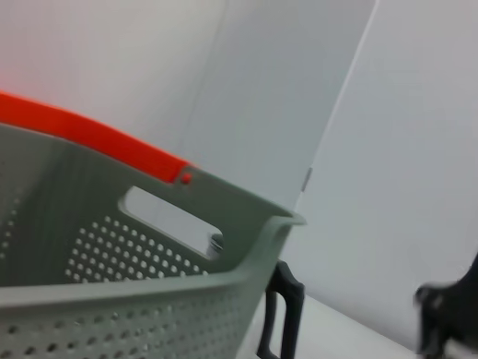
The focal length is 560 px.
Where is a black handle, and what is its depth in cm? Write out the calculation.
Pixel: (284, 283)
Opposite edges: (265, 313), (300, 319)
Size in pixels = sqrt((300 - 265)^2 + (319 - 313)^2) = 36 px
Actual size ≈ 3.8 cm
Distance from the camera = focal length * actual size / size in pixels = 560 * 3.8 / 36 = 59.1 cm
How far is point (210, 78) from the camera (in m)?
0.659
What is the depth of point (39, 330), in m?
0.214
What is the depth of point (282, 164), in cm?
89.2
